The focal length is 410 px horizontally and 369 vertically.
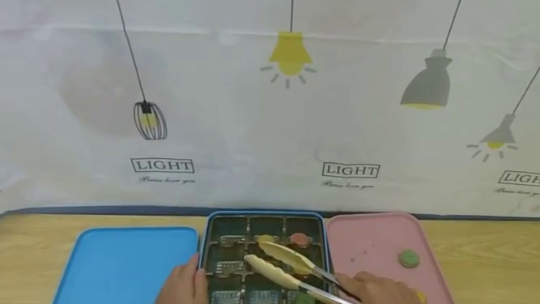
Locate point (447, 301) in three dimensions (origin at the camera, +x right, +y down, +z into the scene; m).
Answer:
(0.264, 0.247, 0.565)

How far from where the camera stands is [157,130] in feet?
1.972

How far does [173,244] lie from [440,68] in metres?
0.484

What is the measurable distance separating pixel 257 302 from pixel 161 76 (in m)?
0.365

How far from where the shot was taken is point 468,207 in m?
0.677

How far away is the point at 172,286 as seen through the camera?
515 millimetres

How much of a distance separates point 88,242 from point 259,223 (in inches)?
10.46

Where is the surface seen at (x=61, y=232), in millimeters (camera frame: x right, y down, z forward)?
(-336, 145, 686)

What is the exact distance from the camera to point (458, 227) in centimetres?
68.4

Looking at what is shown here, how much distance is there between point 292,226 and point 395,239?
0.180 m

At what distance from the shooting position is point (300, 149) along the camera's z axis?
619 millimetres

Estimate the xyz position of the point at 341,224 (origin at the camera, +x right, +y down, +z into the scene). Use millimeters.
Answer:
(123, 137, 681)

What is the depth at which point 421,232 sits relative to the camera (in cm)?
66.4

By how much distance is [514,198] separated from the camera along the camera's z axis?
0.655 meters

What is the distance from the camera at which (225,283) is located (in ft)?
1.844

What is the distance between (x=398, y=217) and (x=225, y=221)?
297 mm

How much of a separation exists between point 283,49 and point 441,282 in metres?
0.445

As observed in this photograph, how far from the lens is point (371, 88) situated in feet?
1.767
